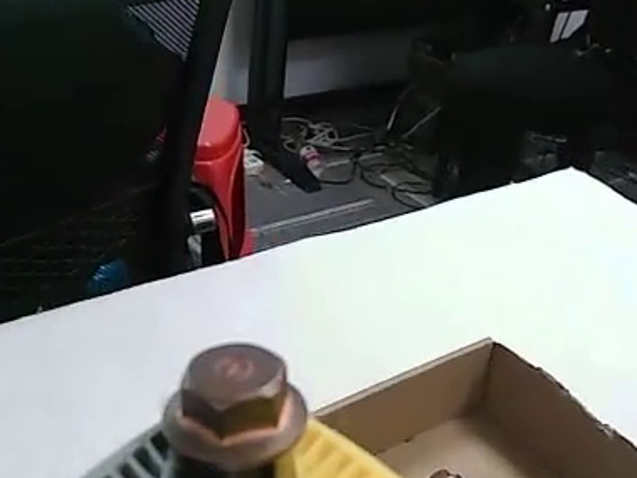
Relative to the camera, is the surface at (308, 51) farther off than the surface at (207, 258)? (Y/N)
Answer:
Y
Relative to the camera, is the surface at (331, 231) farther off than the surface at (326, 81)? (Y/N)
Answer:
N
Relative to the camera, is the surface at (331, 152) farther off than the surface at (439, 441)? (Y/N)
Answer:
Y
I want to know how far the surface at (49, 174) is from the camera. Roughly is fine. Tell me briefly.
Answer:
The range from the camera to the surface at (49, 174) is 0.6 m.
